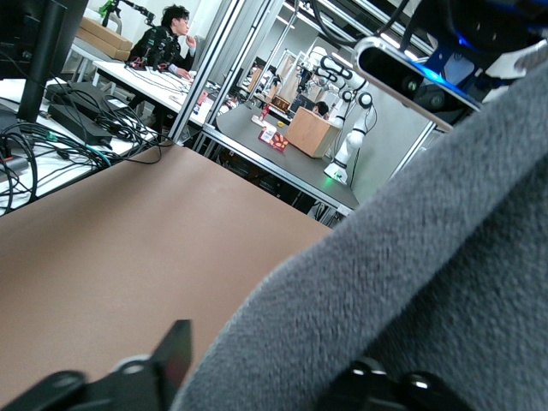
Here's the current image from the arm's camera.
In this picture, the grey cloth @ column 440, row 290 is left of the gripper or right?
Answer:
Right!
